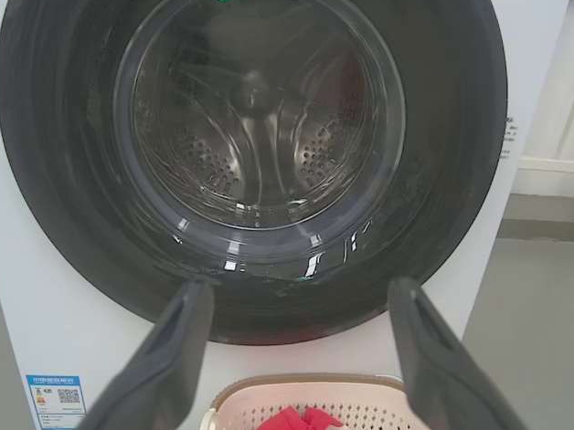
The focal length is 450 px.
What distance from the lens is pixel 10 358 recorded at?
81.3 cm

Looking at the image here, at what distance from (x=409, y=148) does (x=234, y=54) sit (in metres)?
0.21

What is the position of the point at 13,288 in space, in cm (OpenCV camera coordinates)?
(-33.4, 9.1, 54.4)

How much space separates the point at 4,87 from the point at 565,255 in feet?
5.18

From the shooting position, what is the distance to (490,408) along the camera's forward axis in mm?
60

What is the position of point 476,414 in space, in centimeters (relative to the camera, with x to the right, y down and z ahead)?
(2.7, 2.9, 6.0)

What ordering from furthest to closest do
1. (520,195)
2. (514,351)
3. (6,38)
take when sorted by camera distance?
1. (520,195)
2. (514,351)
3. (6,38)

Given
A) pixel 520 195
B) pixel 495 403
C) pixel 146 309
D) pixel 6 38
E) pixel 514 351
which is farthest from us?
pixel 520 195

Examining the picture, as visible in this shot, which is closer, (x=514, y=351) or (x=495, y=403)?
(x=495, y=403)

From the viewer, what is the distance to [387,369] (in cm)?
64.3

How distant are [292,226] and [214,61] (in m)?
0.22

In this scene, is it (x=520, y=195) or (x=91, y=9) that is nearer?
(x=91, y=9)

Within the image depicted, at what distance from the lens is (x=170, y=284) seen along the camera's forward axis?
1.694 ft

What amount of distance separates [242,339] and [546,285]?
105.7 centimetres

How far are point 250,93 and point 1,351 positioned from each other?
720 mm

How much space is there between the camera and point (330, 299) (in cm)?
53.8

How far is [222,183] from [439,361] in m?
0.51

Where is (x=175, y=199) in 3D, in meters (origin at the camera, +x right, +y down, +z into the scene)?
(-0.133, -0.017, 0.550)

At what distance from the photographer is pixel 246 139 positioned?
1.773ft

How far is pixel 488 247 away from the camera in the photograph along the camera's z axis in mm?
575

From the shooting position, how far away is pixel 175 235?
0.54 m

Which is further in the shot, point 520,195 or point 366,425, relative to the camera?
point 520,195

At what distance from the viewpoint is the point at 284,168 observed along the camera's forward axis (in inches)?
21.88
